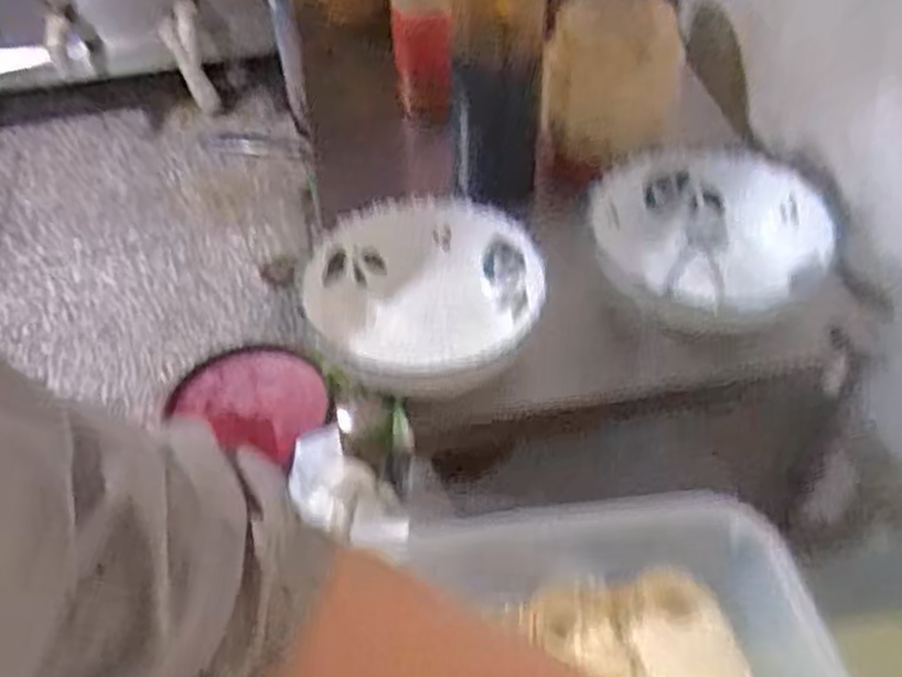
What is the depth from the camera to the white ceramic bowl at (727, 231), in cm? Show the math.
Edges: (590, 229), (836, 229)
Actual size parallel to the image plane ≈ 18.0 cm
Apparent size = 836 − 590 = 246 px
Focal length ≈ 870 px
Distance from the camera = focal length × actual size ÷ apparent size = 870 × 18.0 ÷ 246 = 63.7 cm
